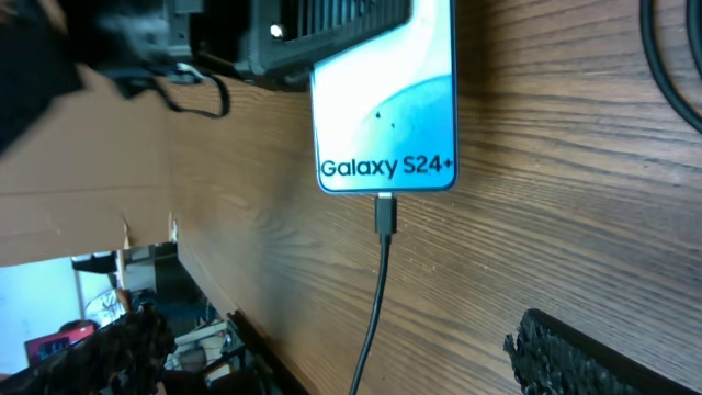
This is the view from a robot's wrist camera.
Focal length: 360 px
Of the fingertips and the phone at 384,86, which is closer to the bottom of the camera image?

The fingertips are closer to the bottom edge than the phone at 384,86.

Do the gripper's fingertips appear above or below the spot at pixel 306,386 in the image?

The gripper's fingertips appear above the spot at pixel 306,386 in the image.

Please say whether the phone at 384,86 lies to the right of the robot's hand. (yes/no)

Yes

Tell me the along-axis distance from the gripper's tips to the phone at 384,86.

About 0.11 m along the axis.

